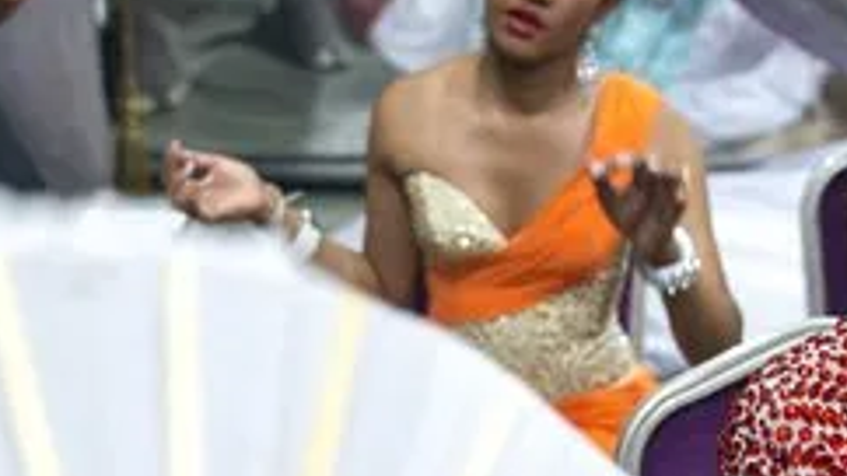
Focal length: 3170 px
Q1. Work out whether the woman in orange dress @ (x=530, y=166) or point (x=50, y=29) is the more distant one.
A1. Point (x=50, y=29)

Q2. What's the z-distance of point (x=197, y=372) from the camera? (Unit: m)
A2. 1.78 m

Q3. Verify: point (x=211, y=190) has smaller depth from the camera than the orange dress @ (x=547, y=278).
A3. Yes

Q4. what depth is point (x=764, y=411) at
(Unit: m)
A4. 2.40 m

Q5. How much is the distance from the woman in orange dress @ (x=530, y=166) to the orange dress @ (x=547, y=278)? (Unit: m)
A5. 0.14 m

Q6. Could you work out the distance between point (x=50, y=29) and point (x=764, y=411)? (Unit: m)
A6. 2.59 m

